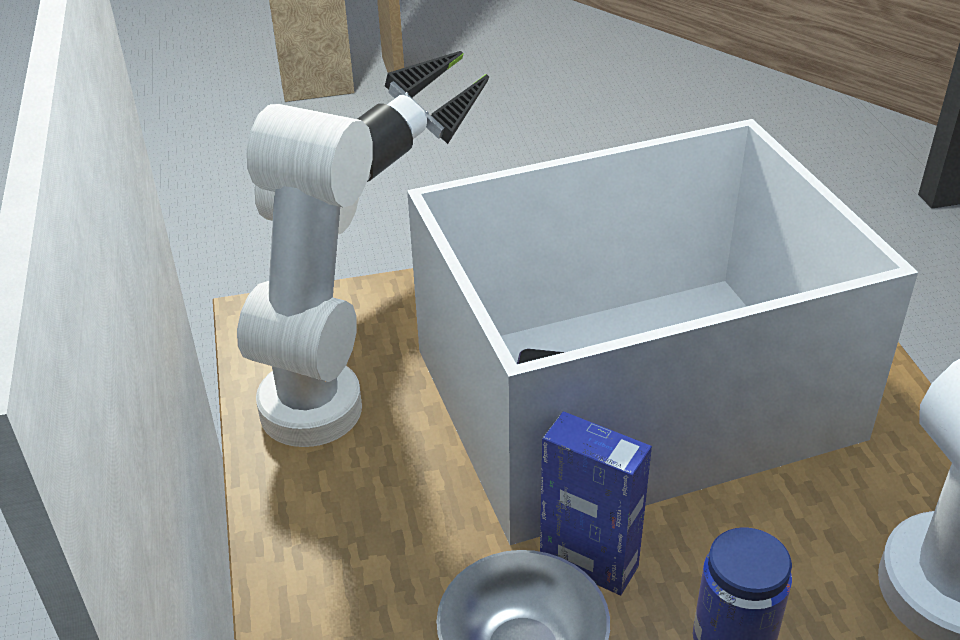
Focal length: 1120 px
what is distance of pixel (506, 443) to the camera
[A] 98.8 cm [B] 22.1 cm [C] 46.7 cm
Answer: A
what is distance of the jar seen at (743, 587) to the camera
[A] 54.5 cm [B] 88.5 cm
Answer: B
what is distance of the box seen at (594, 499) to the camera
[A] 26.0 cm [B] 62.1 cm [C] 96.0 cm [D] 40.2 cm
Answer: C
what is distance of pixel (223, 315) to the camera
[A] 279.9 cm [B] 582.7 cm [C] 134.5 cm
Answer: C
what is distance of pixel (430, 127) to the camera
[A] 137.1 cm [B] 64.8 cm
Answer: A
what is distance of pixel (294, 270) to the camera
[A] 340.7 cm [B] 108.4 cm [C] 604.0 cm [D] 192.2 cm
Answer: B
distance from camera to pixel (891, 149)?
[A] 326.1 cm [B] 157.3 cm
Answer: A
